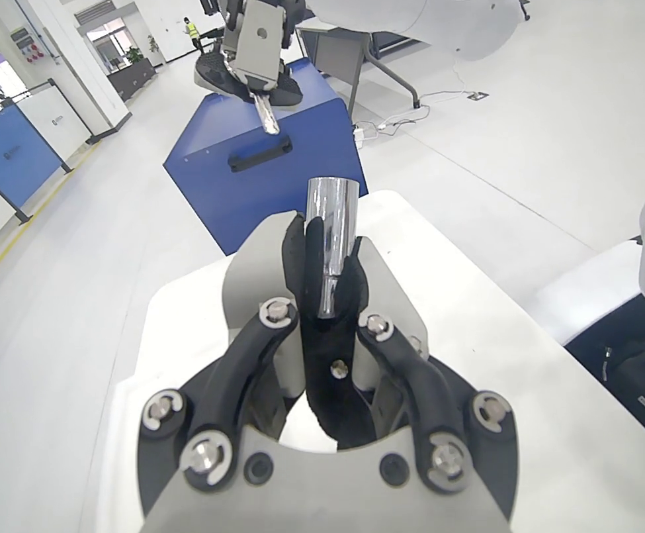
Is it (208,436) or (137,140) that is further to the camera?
(137,140)

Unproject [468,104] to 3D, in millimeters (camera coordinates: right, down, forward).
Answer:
(1097, -1208, 2238)

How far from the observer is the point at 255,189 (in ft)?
2.35

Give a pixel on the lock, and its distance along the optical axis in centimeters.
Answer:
[333,210], 11.5 centimeters

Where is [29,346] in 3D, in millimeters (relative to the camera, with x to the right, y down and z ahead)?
(-1687, 464, 1794)

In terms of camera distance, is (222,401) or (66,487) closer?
(222,401)

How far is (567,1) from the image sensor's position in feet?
10.86

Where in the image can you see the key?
(263,116)

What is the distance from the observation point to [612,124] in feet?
5.20

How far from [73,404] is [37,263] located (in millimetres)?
1869

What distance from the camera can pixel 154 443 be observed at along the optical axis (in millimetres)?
67

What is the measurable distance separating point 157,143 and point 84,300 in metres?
2.81

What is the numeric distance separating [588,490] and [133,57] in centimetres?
770.0

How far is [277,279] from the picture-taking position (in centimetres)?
9.7

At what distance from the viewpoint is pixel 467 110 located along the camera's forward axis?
218.8cm

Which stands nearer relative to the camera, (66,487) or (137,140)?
(66,487)

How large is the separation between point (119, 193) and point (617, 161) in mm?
3880

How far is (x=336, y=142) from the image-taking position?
0.68 meters

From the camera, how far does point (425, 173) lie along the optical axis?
1815 mm
